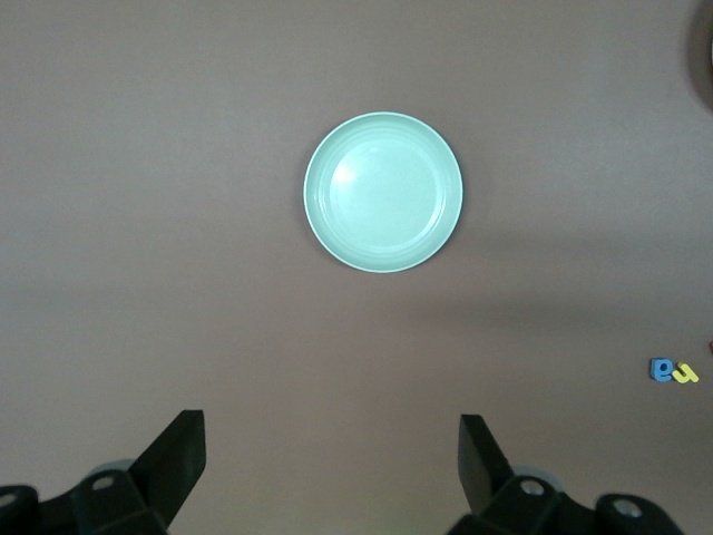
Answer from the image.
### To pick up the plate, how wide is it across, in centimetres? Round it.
~20 centimetres.

